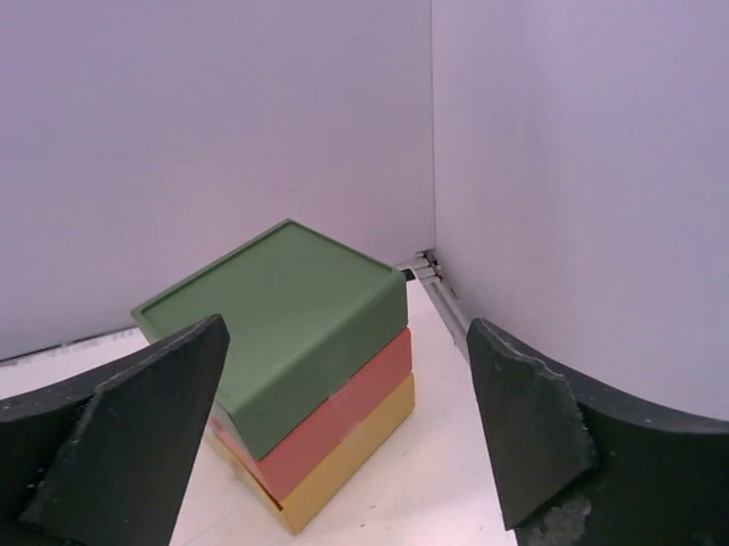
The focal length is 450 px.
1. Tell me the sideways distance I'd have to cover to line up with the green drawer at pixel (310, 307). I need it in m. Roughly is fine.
0.04 m to the left
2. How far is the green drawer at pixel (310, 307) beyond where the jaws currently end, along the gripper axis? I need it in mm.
153 mm
